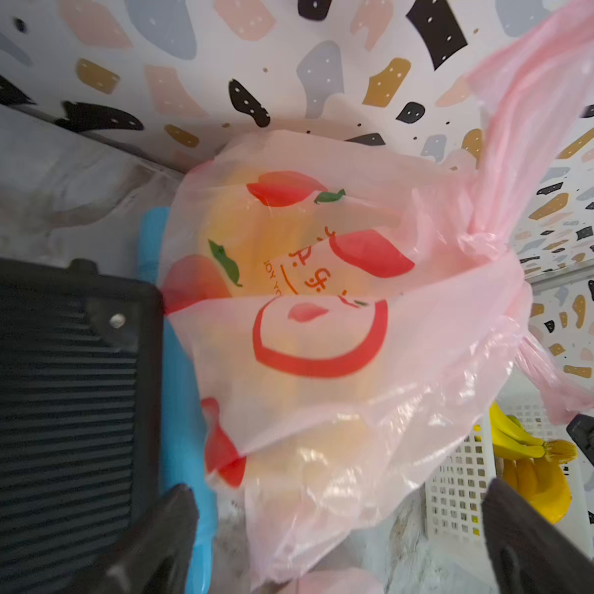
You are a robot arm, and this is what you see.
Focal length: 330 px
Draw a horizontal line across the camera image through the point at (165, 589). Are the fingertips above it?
yes
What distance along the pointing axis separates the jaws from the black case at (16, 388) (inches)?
approx. 1.7 inches
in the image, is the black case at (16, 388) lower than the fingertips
no
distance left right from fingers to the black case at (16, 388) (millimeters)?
129 millimeters to the left
